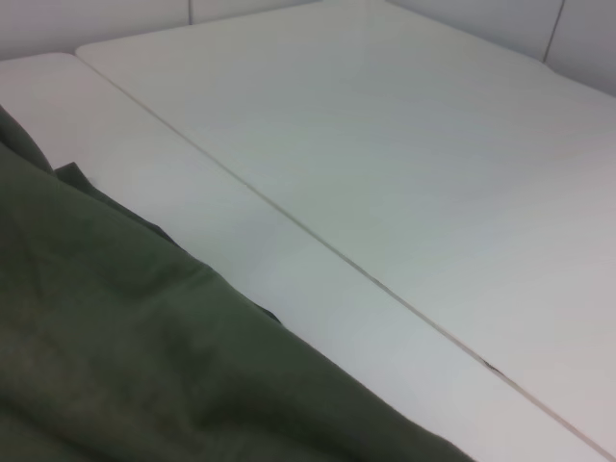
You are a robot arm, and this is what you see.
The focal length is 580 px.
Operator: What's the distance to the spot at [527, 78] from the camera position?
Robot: Close to 87.1 cm.
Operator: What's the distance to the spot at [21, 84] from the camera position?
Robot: Close to 70.8 cm.
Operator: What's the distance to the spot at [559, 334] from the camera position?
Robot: Close to 45.0 cm.
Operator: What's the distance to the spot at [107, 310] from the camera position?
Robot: Close to 39.4 cm.
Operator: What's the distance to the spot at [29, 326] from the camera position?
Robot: Close to 38.8 cm.
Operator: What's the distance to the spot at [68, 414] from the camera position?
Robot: Close to 34.7 cm.
